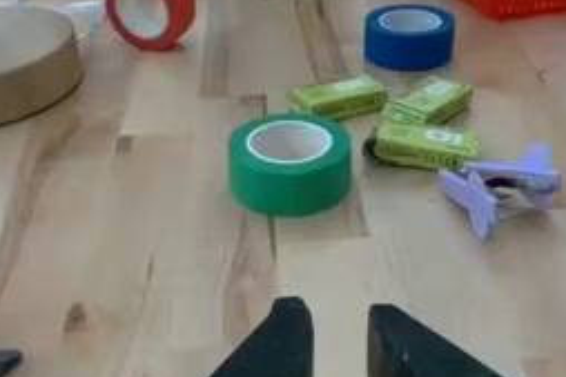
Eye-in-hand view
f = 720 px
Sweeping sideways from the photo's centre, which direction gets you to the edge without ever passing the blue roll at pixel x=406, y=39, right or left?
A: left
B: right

A

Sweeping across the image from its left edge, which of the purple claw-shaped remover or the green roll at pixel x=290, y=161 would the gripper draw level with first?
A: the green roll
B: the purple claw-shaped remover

A

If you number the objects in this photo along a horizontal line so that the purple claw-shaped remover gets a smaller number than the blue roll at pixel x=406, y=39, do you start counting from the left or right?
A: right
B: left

A

